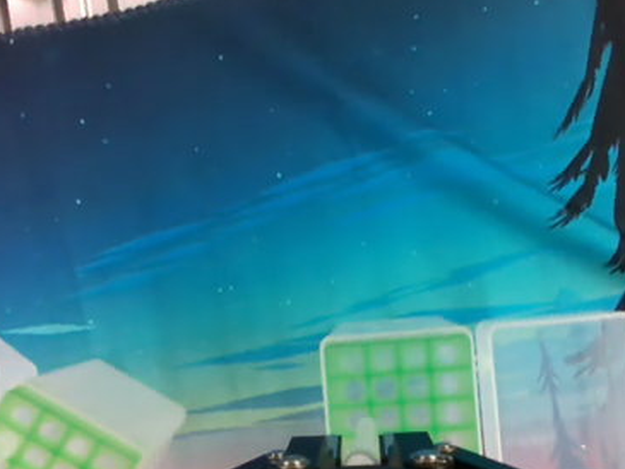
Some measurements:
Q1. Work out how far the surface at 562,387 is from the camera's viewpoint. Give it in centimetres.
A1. 55.7 cm

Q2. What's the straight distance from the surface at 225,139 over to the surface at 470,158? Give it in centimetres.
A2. 18.1 cm

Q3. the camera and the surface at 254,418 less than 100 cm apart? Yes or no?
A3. Yes

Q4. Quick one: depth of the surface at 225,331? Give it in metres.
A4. 0.575 m

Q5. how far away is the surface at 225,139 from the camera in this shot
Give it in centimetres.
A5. 57.6 cm

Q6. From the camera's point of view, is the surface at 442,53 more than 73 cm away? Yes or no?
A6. No

